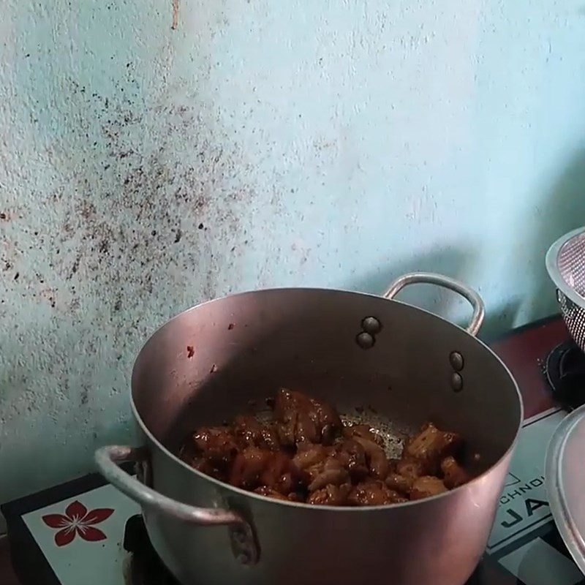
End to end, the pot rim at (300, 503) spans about 19.3 cm.
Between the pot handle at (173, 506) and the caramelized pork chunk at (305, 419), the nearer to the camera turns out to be the pot handle.
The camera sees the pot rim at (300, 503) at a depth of 64.3 cm.
